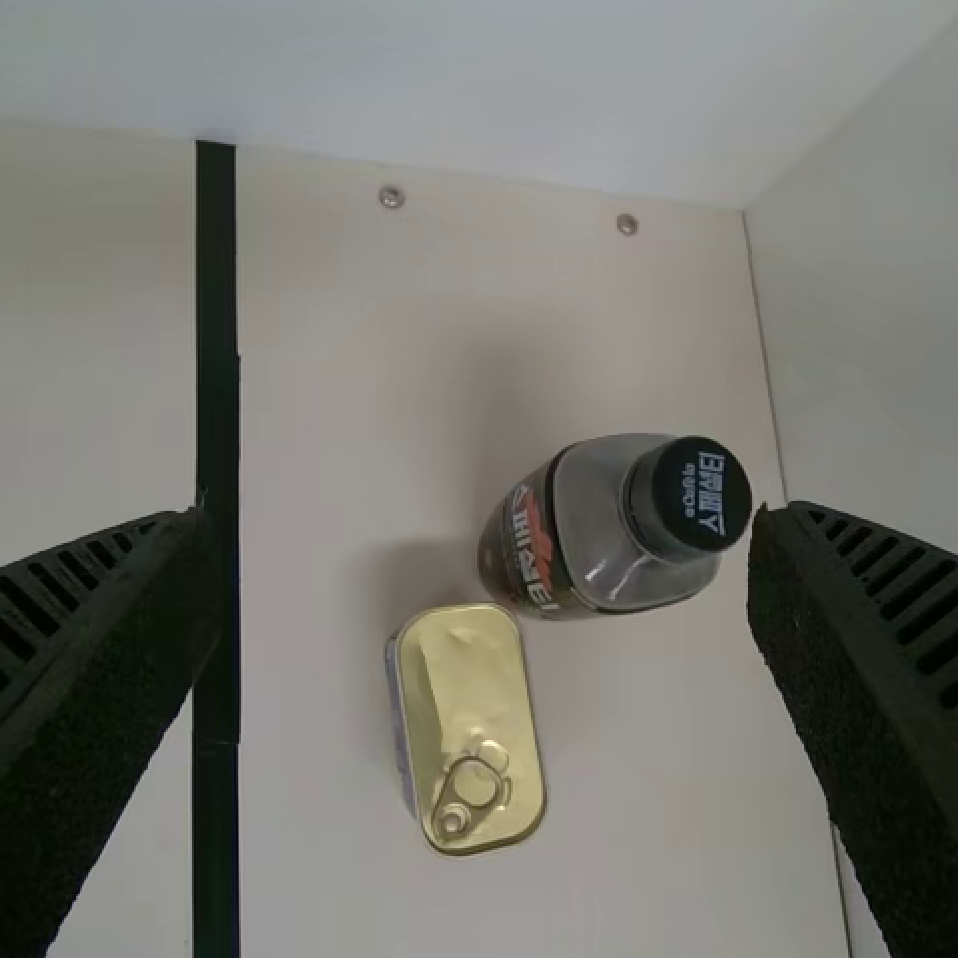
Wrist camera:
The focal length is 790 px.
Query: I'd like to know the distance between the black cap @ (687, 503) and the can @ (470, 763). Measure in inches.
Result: 6.0 in.
